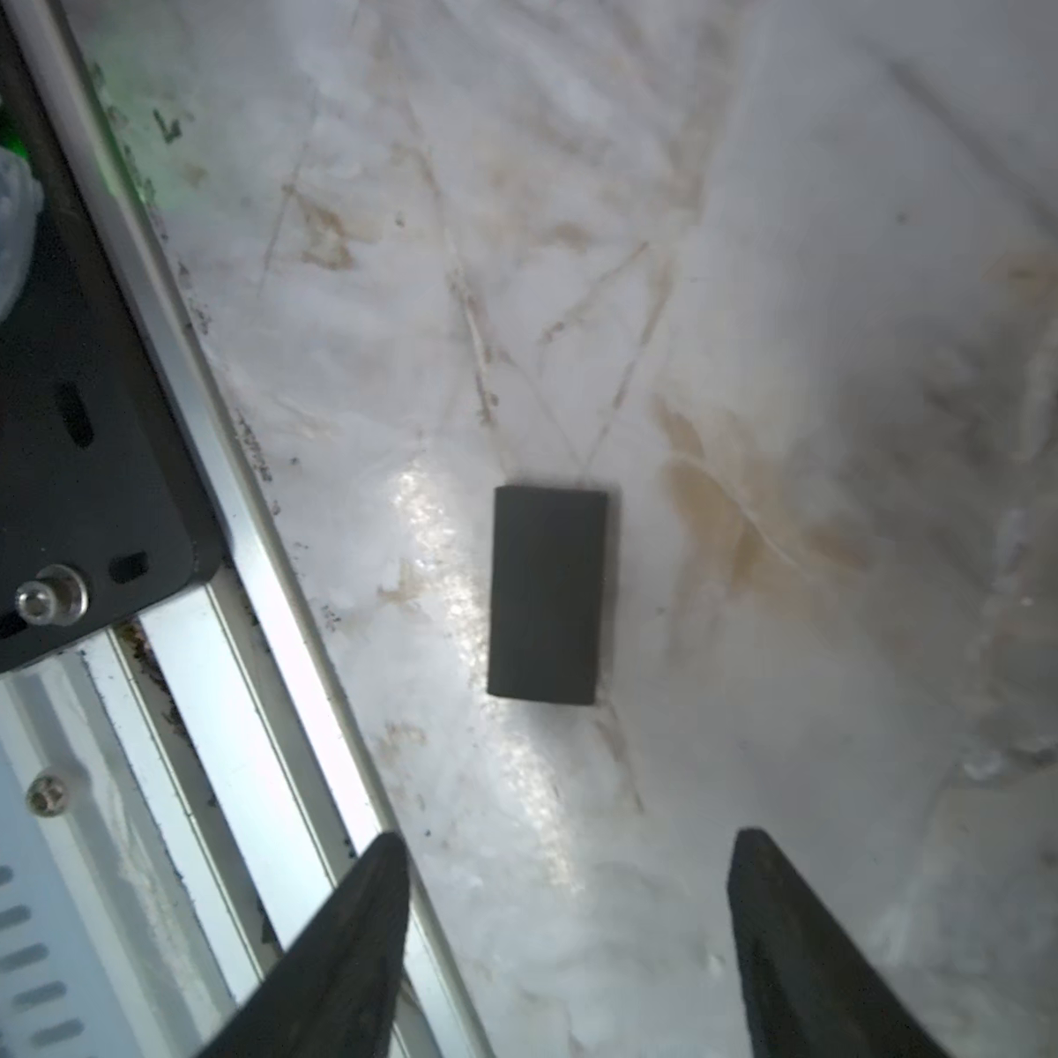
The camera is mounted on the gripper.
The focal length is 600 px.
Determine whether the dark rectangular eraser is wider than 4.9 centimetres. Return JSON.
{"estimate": false}

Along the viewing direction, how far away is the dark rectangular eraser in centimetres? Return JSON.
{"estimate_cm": 12.8}

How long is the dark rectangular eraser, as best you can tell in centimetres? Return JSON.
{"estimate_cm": 4.4}

